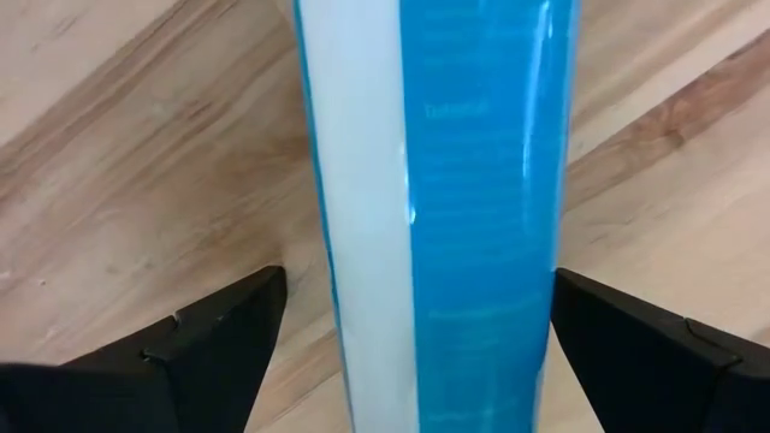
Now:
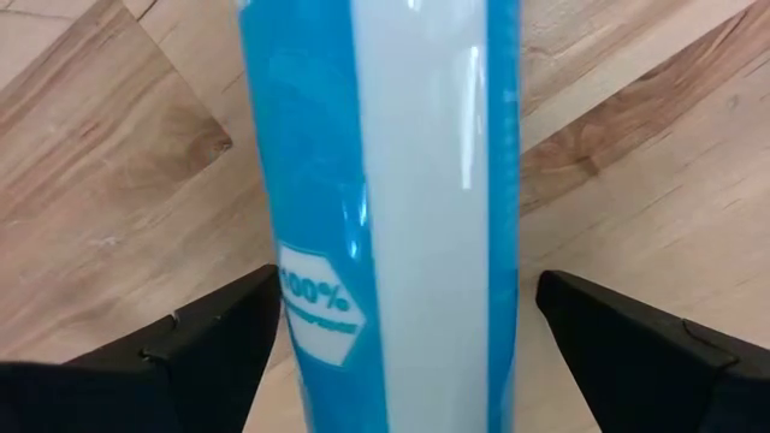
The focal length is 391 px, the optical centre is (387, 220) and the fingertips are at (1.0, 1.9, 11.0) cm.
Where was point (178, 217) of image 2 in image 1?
[294, 198]
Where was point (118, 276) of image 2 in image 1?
[225, 262]
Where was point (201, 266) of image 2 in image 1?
[314, 249]
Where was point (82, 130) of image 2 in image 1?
[191, 110]
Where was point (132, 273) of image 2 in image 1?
[240, 259]
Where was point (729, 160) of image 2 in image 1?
out of view
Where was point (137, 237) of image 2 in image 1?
[247, 222]
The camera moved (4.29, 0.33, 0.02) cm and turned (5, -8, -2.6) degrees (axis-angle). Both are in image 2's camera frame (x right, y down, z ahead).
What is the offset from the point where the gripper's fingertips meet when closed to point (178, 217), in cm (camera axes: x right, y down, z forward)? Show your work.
Match in image 1: (294, 198)
Lens distortion: small
Corrected for the turn = (294, 198) rotated by (-5, 8, 2.6) degrees = (351, 229)
Shift in x = 351 - 178 = 173 px
Pixels from centre = 351 - 387 = -36 px
Depth = (focal length * move right - pixels from centre * move ahead) / shift = (391 * 4.29 - (-36) * 0.02) / 173 = (1677.39 - (-0.72)) / 173 = 1678.11 / 173 = 9.7 cm
Right of the camera = (x - centre x) * depth / focal length = (178 - 387) * 9.7 / 391 = -5.2 cm
Down from the camera = (y - centre y) * depth / focal length = (217 - 220) * 9.7 / 391 = -0.1 cm
From the fingertips = (right, down, depth) - fingertips = (-5.2, -0.1, 9.7) - (1.0, 1.9, 11.0) = (-6.2, -2.0, -1.3) cm
Would closing now pinch that exact spot? no
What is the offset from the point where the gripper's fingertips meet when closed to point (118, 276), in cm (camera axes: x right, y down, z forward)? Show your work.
Match in image 1: (225, 262)
Lens distortion: small
Corrected for the turn = (225, 262) rotated by (-5, 8, 2.6) degrees = (282, 288)
Shift in x = 282 - 118 = 164 px
Pixels from centre = 282 - 387 = -105 px
Depth = (focal length * move right - pixels from centre * move ahead) / shift = (391 * 4.29 - (-105) * 0.02) / 164 = (1677.39 - (-2.1)) / 164 = 1679.49 / 164 = 10.2 cm
Right of the camera = (x - centre x) * depth / focal length = (118 - 387) * 10.2 / 391 = -7.0 cm
Down from the camera = (y - centre y) * depth / focal length = (276 - 220) * 10.2 / 391 = 1.5 cm
From the fingertips = (right, down, depth) - fingertips = (-7.0, 1.5, 10.2) - (1.0, 1.9, 11.0) = (-8.0, -0.4, -0.8) cm
Would closing now pinch that exact spot? no
